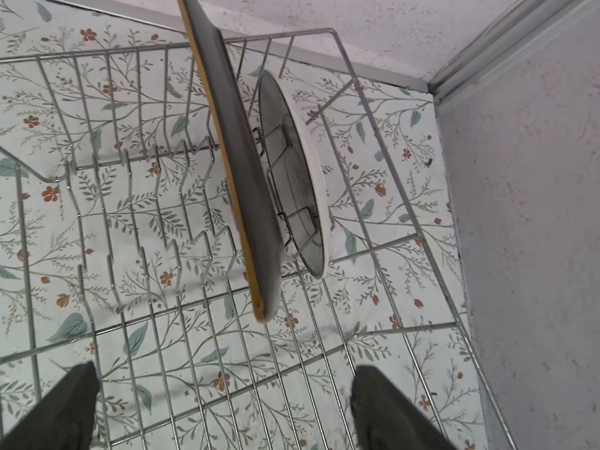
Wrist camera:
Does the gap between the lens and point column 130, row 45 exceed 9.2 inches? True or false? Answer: True.
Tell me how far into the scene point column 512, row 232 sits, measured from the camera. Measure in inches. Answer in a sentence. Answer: Point column 512, row 232 sits about 19.9 inches away.
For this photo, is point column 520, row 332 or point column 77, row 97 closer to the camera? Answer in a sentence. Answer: Point column 77, row 97 is closer.
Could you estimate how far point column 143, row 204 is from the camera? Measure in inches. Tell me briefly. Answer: 13.2 inches.
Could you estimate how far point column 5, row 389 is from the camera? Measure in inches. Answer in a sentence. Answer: It's roughly 9.9 inches from the lens.
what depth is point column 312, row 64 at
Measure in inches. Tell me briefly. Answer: Somewhere near 19.2 inches.
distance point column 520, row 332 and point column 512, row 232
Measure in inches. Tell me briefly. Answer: Somewhere around 4.5 inches.
